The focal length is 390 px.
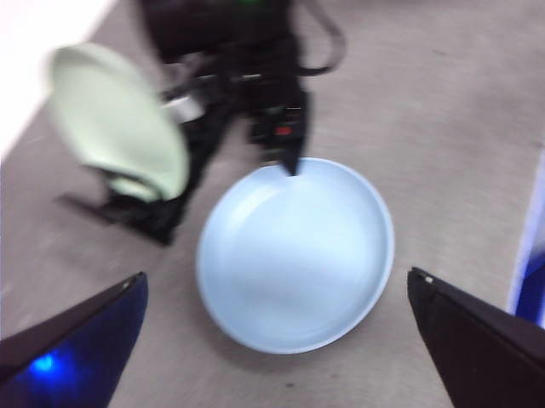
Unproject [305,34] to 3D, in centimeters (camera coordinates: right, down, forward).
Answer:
(3.6, -23.4, 53.3)

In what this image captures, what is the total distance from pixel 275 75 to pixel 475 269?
247 millimetres

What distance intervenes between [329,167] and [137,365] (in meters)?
0.30

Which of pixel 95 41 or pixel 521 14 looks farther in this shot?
pixel 95 41

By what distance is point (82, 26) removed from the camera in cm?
74.0

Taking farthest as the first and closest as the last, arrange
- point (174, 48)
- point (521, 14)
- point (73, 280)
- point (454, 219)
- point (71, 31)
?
point (71, 31) → point (73, 280) → point (521, 14) → point (454, 219) → point (174, 48)

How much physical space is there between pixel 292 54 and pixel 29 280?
1.535ft

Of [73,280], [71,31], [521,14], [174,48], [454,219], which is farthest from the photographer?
[71,31]

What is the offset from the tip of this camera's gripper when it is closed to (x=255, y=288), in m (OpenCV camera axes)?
(-0.026, 0.060, 0.286)

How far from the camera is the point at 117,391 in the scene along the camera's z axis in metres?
0.42

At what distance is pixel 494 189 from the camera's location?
361 mm

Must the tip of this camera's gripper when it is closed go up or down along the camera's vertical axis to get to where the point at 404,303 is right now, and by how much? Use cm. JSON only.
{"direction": "down", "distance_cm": 6.1}

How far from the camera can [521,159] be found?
36.3cm

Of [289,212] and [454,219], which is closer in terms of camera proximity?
[454,219]

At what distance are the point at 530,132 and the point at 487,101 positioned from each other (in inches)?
2.07

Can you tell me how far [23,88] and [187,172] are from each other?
423mm

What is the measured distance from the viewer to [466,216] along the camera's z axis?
0.36 metres

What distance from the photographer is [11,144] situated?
68.8 cm

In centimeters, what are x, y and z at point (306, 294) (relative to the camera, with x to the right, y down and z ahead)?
(2.8, 9.0, 38.7)

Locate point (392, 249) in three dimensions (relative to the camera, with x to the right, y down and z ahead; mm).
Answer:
(104, 41, 354)

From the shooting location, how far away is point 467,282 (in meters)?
0.34

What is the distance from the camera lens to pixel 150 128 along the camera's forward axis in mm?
424

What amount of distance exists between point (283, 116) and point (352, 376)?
24.8cm

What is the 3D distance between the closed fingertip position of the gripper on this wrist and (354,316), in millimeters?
245

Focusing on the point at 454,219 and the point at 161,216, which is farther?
the point at 161,216

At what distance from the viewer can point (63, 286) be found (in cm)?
50.6

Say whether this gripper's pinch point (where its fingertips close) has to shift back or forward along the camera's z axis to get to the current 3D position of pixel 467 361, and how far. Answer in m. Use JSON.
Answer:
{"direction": "back", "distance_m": 0.023}
